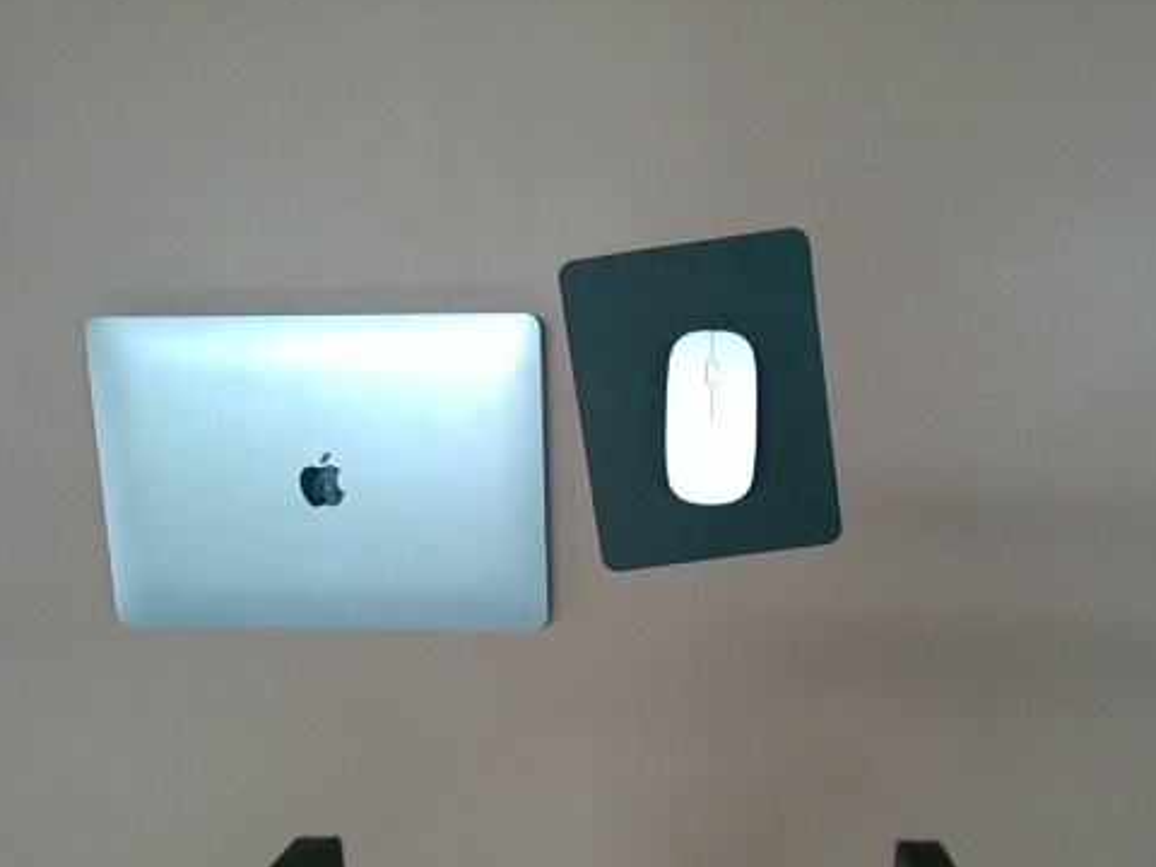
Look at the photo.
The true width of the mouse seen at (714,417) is 59 mm.
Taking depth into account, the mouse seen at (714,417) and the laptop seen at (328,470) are 262 mm apart.
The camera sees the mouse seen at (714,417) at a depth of 600 mm.
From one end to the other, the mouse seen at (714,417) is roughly 112 mm.
